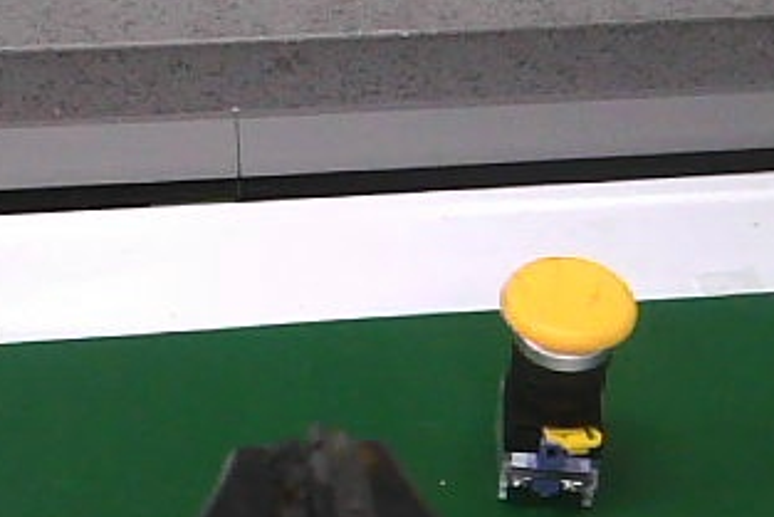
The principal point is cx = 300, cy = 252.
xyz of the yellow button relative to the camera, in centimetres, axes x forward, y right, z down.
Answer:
(36.2, 7.8, 1.5)
